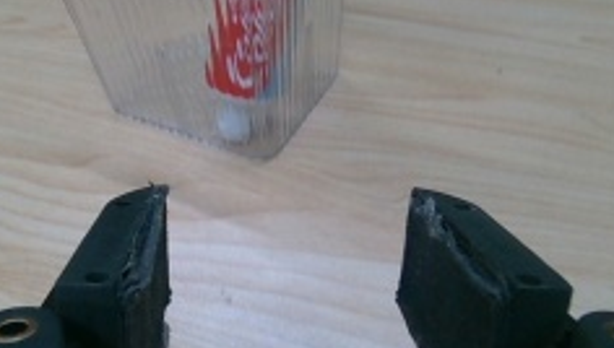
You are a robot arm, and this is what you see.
<question>From where this photo was taken, how far away is pixel (599, 248), in centimeters?</question>
<answer>About 22.9 cm from the camera.</answer>
<question>Pixel (191, 120) nearer to the lens than pixel (35, 94)? Return a boolean.</question>
<answer>True</answer>
<question>Pixel (193, 6) and pixel (578, 14): which is further from the camera?</question>
<answer>The farther one is pixel (578, 14).</answer>
<question>Straight-line distance, pixel (342, 294) to pixel (193, 6), in centimeters?</question>
<answer>That's roughly 12.3 cm.</answer>
<question>checking depth order, pixel (120, 177) or pixel (342, 294) nearer the camera?</question>
<answer>Pixel (342, 294), I think.</answer>
